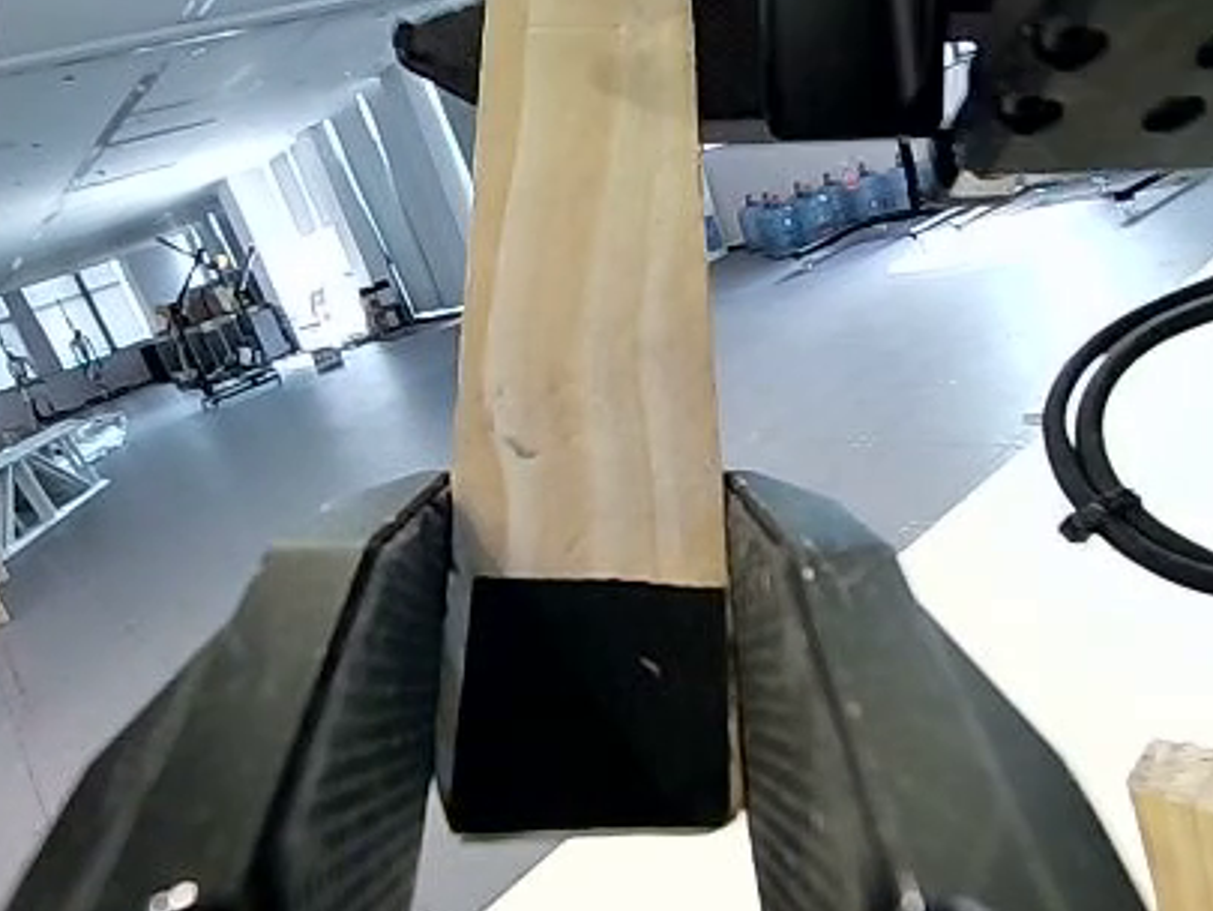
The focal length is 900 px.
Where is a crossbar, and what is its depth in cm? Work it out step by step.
Position in the image: (582, 232)
Edges: (466, 319), (712, 311)
Size in the image = sqrt((712 - 466)^2 + (319 - 311)^2) = 246 px
Actual size ≈ 2.9 cm
Distance = focal length * actual size / size in the image = 900 * 2.9 / 246 = 10.6 cm
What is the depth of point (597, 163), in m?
0.111
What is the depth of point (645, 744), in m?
0.091
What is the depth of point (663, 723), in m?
0.091
